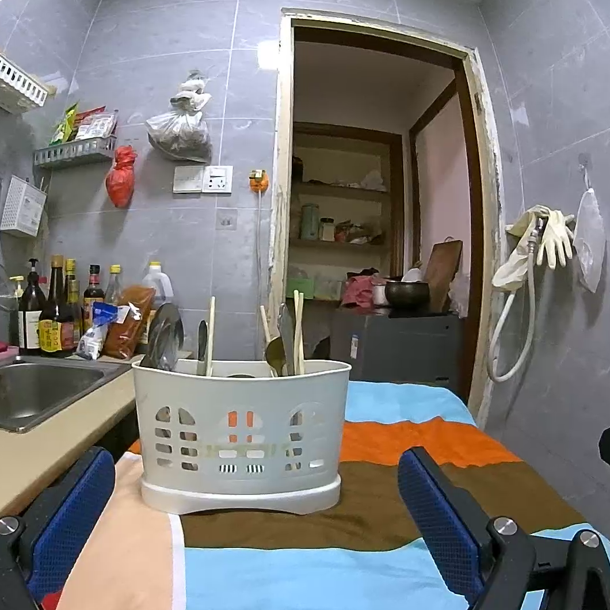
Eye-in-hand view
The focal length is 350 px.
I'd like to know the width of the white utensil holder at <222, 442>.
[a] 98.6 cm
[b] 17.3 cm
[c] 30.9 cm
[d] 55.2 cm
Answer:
b
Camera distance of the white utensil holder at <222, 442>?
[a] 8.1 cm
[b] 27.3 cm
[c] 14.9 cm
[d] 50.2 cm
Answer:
b
